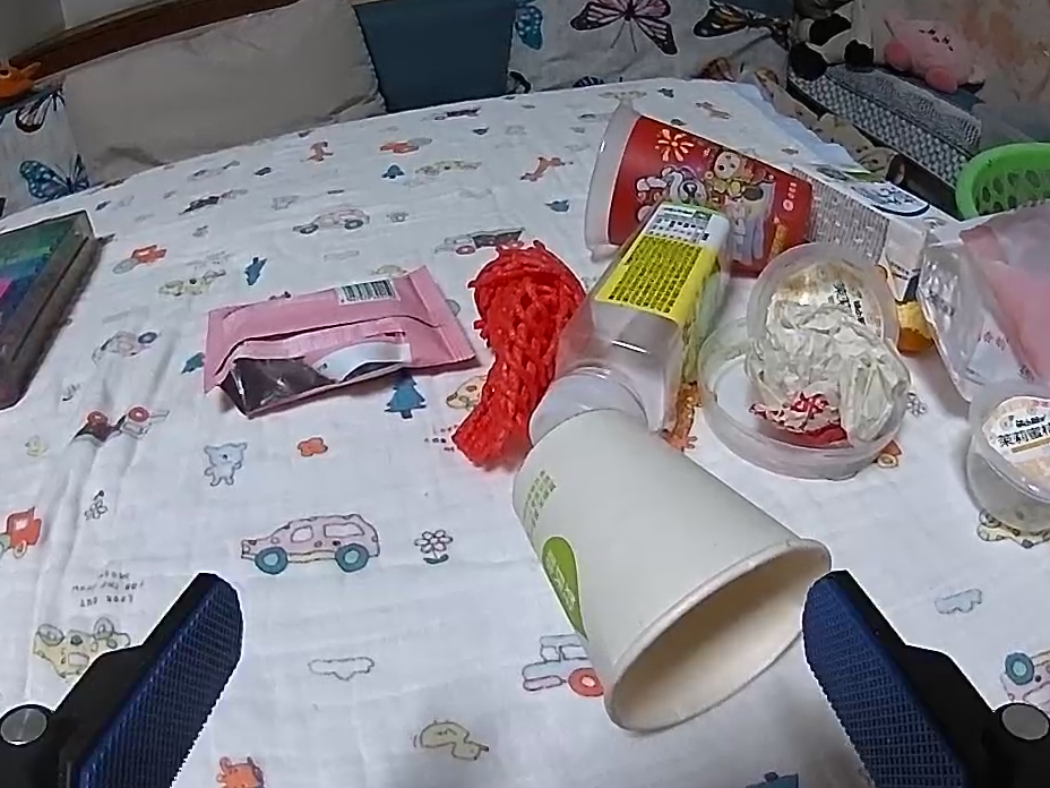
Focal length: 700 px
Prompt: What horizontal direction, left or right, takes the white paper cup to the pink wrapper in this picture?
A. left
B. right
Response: A. left

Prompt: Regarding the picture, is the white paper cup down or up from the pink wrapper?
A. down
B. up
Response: A. down

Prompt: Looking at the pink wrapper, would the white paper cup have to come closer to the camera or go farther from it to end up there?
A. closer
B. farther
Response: B. farther

